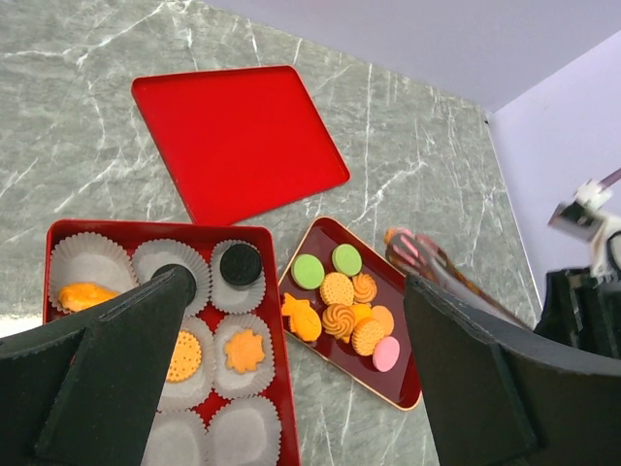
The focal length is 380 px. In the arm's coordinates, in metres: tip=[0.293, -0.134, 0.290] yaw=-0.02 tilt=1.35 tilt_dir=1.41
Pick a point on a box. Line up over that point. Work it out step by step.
Box: pixel (146, 227)
Going straight down, the gripper lands at: (156, 354)
Gap right in the picture ≈ -0.037 m
Gap up in the picture ≈ 0.106 m
Picture right, in the arm's axes = (cos(yaw), sin(yaw)) = (cos(-0.02), sin(-0.02)) = (1.000, -0.020)
Picture up, in the arm's axes = (-sin(yaw), cos(yaw)) = (0.020, 1.000)
Move = gap right × picture right + gap up × picture up = -0.037 × (1.000, -0.020) + 0.106 × (0.020, 1.000) = (-0.035, 0.107) m
New position = tip + move = (0.293, -0.134) + (-0.035, 0.107) = (0.258, -0.027) m
Length of the move = √((-0.035)² + 0.107²) = 0.113 m
Lined up before moving (within 0.02 m)? 0.113 ≥ 0.02, so no
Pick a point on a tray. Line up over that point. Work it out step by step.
Tray: pixel (405, 383)
Going straight down, the gripper lands at: (156, 354)
Gap right in the picture ≈ 0.315 m
Gap up in the picture ≈ -0.014 m
Picture right, in the arm's axes = (cos(yaw), sin(yaw)) = (cos(-0.02), sin(-0.02)) = (1.000, -0.020)
Picture up, in the arm's axes = (-sin(yaw), cos(yaw)) = (0.020, 1.000)
Move = gap right × picture right + gap up × picture up = 0.315 × (1.000, -0.020) + (-0.014) × (0.020, 1.000) = (0.315, -0.020) m
New position = tip + move = (0.293, -0.134) + (0.315, -0.020) = (0.608, -0.154) m
Length of the move = √(0.315² + (-0.020)²) = 0.316 m
Lined up before moving (within 0.02 m)? 0.316 ≥ 0.02, so no
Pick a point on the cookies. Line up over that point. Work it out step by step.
Cookies: pixel (337, 291)
Going straight down, the gripper lands at: (156, 354)
Gap right in the picture ≈ 0.198 m
Gap up in the picture ≈ 0.090 m
Picture right, in the arm's axes = (cos(yaw), sin(yaw)) = (cos(-0.02), sin(-0.02)) = (1.000, -0.020)
Picture up, in the arm's axes = (-sin(yaw), cos(yaw)) = (0.020, 1.000)
Move = gap right × picture right + gap up × picture up = 0.198 × (1.000, -0.020) + 0.090 × (0.020, 1.000) = (0.200, 0.086) m
New position = tip + move = (0.293, -0.134) + (0.200, 0.086) = (0.493, -0.048) m
Length of the move = √(0.200² + 0.086²) = 0.218 m
Lined up before moving (within 0.02 m)? 0.218 ≥ 0.02, so no
